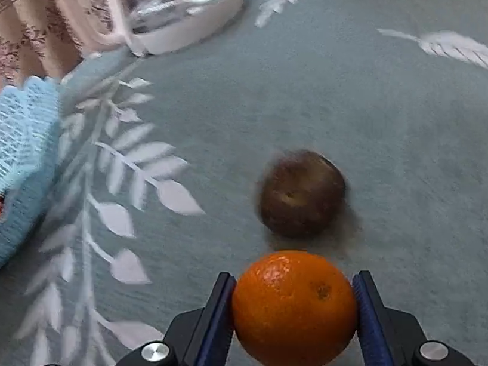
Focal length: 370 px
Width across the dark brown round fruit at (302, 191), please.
Approximately 0.037 meters

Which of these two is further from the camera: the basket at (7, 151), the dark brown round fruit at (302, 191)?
The basket

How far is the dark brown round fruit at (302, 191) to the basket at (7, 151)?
Approximately 0.305 meters

